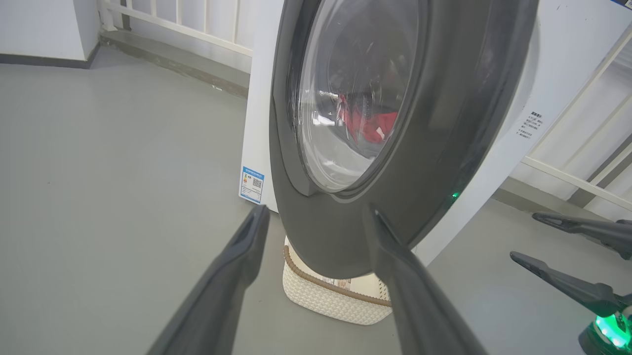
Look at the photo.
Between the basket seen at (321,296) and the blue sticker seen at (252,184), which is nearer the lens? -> the basket
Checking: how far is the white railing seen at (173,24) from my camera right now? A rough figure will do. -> roughly 139 cm
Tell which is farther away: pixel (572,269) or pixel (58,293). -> pixel (572,269)
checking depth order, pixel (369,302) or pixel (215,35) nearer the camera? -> pixel (369,302)
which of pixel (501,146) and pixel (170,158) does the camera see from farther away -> pixel (170,158)
